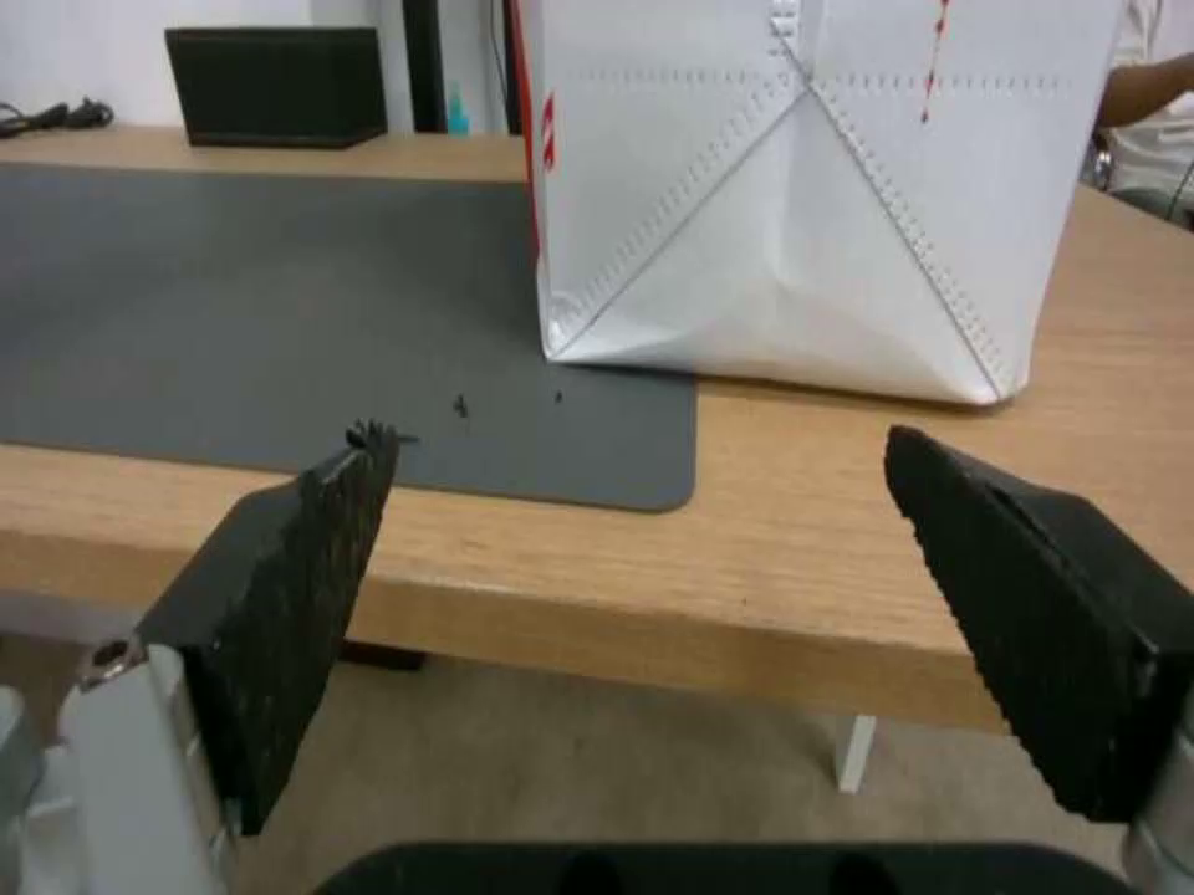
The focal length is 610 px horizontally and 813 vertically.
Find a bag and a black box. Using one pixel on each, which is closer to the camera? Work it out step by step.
Bag: at (802, 190), depth ≈ 23.8 cm
Black box: at (255, 85), depth ≈ 69.0 cm
Depths: 23.8 < 69.0
Closer to the camera: bag
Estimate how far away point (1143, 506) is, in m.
0.223
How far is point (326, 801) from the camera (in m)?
1.083
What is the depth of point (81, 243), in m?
0.432
